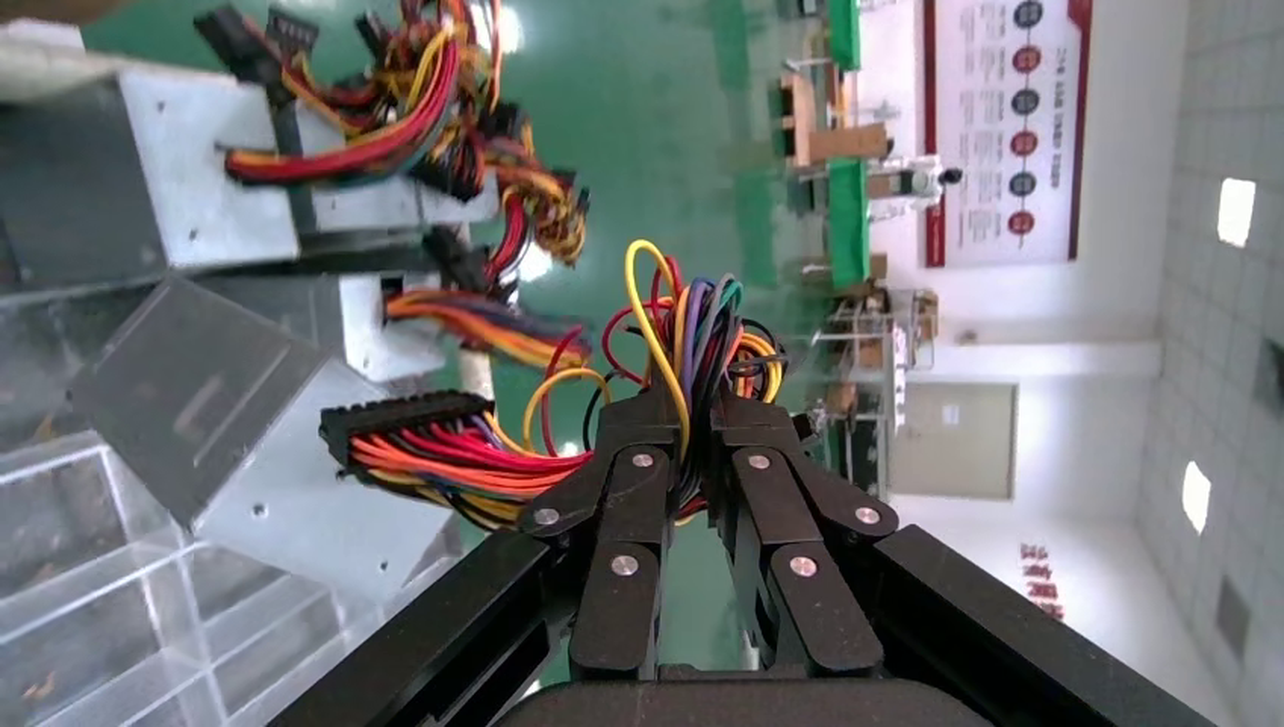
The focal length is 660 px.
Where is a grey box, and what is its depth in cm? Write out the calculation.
Pixel: (126, 208)
Endpoints: (120, 71), (150, 278)
Apparent span = √((150 − 120)² + (278 − 71)²) = 209 px
True span ≈ 8.4 cm
Distance = focal length × true span ÷ apparent span = 660 × 8.4 ÷ 209 = 26.5 cm
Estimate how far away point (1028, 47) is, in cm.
389.7
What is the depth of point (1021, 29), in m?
3.89
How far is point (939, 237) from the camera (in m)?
4.27
